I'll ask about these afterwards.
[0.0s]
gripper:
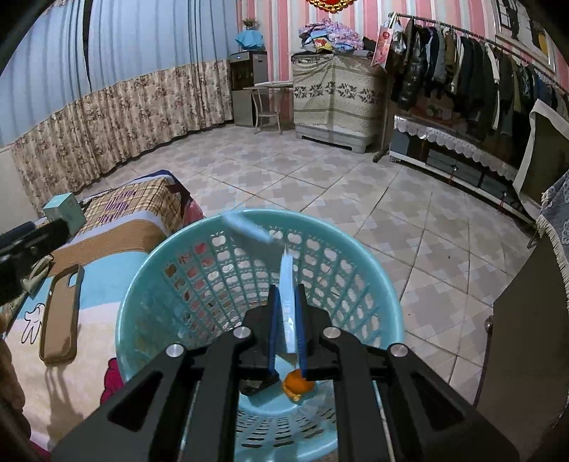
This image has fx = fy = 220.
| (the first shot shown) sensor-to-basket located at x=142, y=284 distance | 18.0 cm |
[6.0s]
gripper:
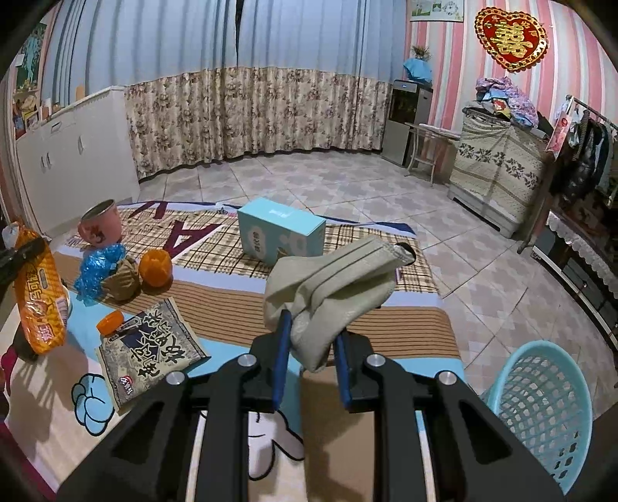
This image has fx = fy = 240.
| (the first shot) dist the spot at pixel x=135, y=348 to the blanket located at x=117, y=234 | 19.7 cm |
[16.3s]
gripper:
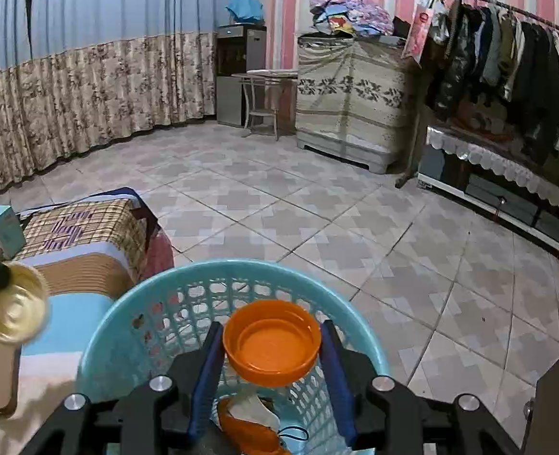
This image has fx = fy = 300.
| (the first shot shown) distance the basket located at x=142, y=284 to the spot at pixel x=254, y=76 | 273.5 cm |
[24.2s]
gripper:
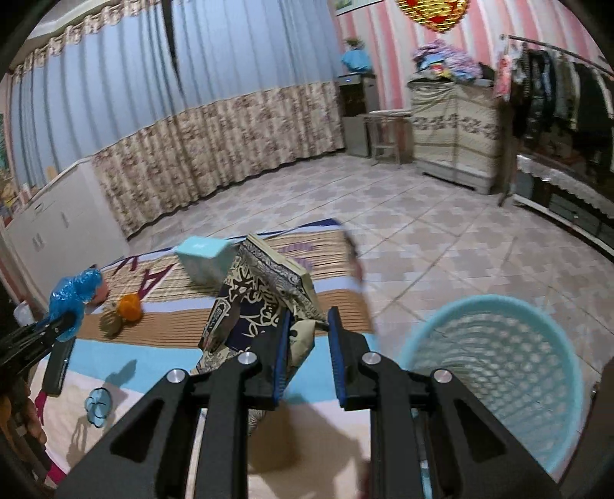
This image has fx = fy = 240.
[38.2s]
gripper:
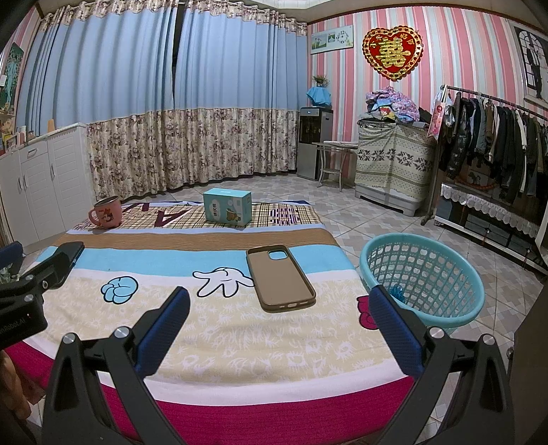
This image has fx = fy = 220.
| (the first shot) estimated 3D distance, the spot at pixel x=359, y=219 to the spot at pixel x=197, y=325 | 94.9 cm |
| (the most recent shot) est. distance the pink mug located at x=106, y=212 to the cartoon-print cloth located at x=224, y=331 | 44.0 cm |
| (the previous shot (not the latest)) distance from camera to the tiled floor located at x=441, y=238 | 112.3 cm |
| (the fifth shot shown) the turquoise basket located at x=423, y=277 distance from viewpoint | 39.7 cm |
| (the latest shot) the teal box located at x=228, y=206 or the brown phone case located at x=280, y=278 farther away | the teal box |
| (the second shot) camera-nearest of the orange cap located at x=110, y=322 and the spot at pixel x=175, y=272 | the orange cap located at x=110, y=322 |
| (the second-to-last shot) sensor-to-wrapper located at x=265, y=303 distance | 14.1 cm |
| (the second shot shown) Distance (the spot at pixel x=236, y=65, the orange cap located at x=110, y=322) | 226.7 cm |
